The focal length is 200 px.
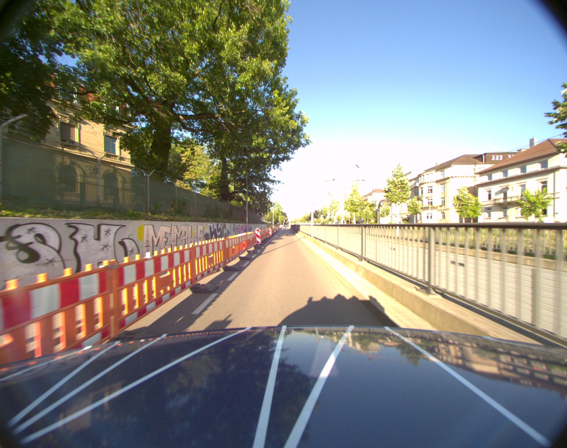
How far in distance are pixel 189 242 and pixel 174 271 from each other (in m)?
6.67

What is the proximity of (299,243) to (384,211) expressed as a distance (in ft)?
116

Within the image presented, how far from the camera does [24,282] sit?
12.3 ft

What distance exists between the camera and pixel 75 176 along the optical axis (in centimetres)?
635

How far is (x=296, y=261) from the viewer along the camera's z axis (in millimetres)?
9012

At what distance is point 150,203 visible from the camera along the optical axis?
985 centimetres

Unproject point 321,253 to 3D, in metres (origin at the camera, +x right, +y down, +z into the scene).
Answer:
(1.83, 1.37, 9.91)

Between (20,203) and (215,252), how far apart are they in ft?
16.0

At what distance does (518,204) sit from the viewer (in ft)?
117

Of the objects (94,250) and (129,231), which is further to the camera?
(129,231)

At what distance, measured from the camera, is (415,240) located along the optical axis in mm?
3090

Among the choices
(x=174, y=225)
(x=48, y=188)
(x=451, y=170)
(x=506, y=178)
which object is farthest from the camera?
(x=451, y=170)

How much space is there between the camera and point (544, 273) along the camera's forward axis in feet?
18.1

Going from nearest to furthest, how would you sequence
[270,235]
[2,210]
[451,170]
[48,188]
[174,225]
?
[2,210] < [48,188] < [174,225] < [270,235] < [451,170]

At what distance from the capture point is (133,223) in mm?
6788

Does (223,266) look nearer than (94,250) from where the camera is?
No

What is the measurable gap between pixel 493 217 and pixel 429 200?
17.5 meters

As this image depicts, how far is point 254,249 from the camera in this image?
13160 mm

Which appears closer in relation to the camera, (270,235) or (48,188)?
(48,188)

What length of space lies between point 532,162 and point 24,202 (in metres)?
57.0

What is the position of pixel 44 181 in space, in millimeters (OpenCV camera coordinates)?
(-6678, -1241, 5536)

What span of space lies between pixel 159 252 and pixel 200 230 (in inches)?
151

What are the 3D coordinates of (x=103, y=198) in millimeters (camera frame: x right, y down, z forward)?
(-6666, -1030, 7313)
